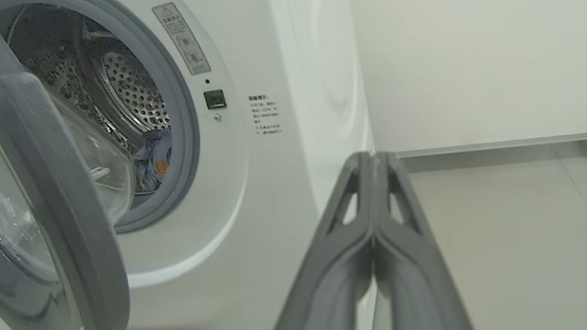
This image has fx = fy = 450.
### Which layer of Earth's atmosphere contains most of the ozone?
The stratosphere

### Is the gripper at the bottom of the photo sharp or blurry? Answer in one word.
Blurry

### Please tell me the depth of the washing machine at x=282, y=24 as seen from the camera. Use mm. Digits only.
470

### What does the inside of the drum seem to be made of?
Perforated shiny metal

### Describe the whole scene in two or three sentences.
A white front-loading washing machine stands at the left with its round door open, showing a metal drum with some bluish fabric inside. A grey gripper reaches in from the bottom of the view. To the right are a plain pale wall and a light floor.

